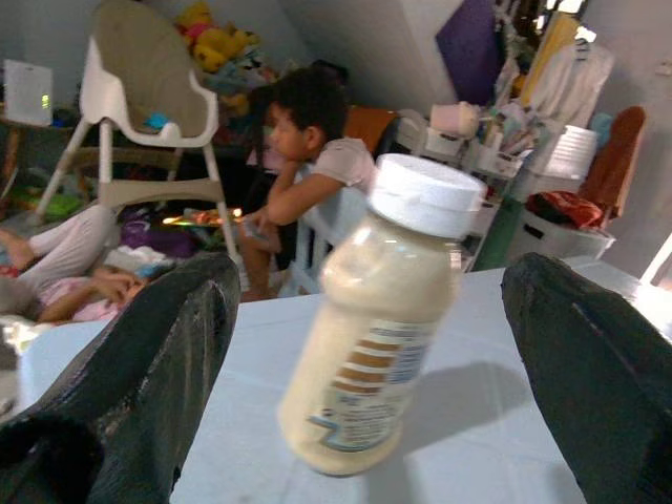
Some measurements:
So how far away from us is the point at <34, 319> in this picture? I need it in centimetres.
87.3 cm
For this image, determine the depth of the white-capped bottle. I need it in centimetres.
15.9 cm
